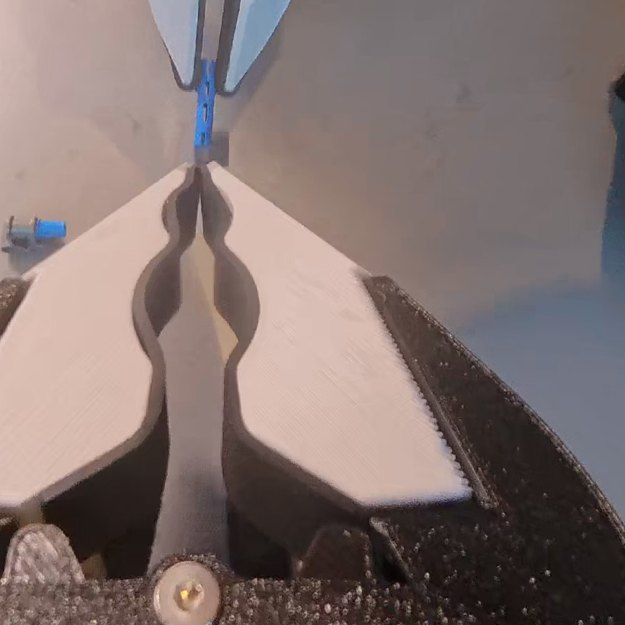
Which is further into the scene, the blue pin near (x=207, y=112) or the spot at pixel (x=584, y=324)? The spot at pixel (x=584, y=324).
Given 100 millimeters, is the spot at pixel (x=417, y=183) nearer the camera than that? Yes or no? No.
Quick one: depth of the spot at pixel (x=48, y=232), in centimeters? 15.1 centimeters.
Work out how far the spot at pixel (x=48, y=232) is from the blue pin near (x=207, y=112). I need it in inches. 2.2 inches.
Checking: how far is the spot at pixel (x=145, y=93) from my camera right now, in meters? 0.181 meters.
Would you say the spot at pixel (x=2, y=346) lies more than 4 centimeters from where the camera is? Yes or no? Yes.
